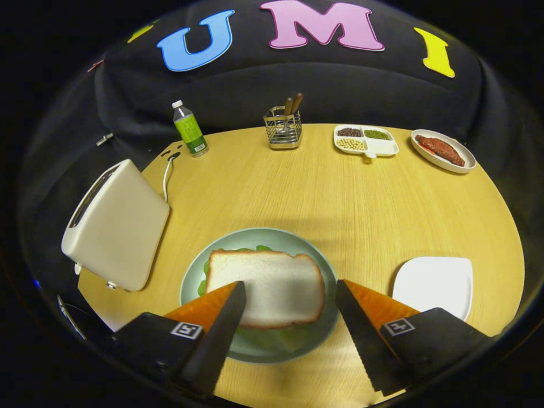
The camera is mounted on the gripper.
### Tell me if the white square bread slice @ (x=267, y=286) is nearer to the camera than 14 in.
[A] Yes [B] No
[A]

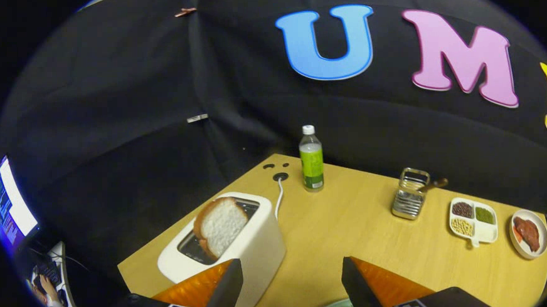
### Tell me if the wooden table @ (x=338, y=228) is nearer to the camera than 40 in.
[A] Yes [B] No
[A]

